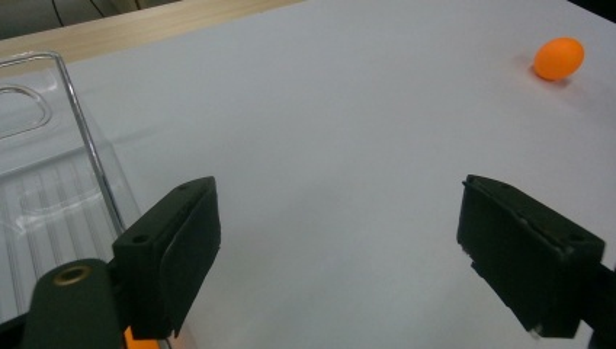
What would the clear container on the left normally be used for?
It would normally be used for holding or storing things.

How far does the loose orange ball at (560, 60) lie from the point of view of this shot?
30.6 cm

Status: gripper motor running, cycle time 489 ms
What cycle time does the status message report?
489 ms

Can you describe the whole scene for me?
A pale grey tabletop fills most of the view, with a clear container on the left and a small, rounded orange object near the top right. Two dark gripper fingers reach in from the lower left and lower right. A strip of light wood-coloured surface runs along the top left.

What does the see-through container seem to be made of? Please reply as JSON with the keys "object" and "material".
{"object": "see-through container", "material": "clear plastic"}

